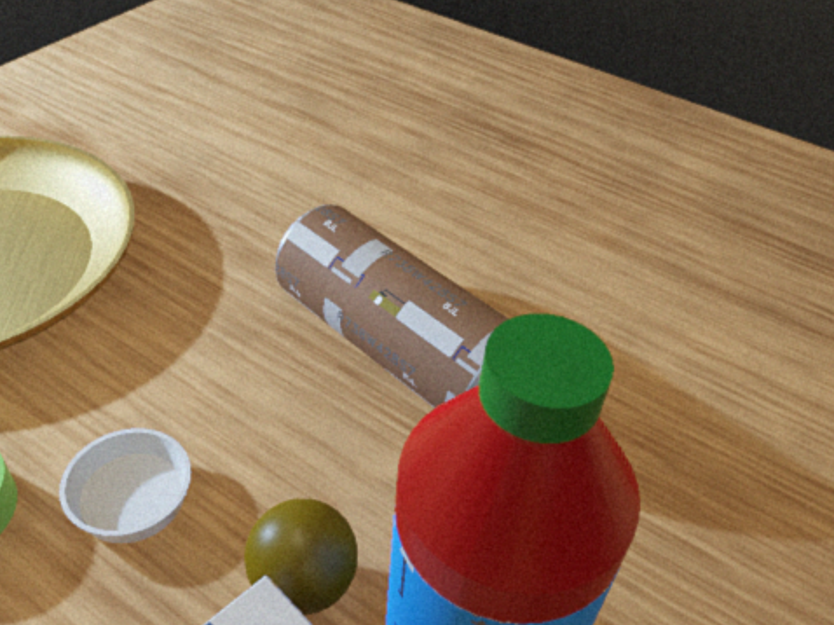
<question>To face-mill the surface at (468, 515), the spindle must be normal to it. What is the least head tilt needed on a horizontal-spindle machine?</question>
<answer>32°</answer>
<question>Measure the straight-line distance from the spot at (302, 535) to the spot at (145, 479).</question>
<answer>0.097 m</answer>
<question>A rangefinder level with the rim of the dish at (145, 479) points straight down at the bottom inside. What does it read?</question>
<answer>0.011 m</answer>
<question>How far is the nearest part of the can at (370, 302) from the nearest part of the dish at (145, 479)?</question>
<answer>0.093 m</answer>
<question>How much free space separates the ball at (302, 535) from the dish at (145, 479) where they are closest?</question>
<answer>0.038 m</answer>
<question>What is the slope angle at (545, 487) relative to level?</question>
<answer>58°</answer>
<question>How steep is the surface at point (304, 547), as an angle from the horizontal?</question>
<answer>22°</answer>
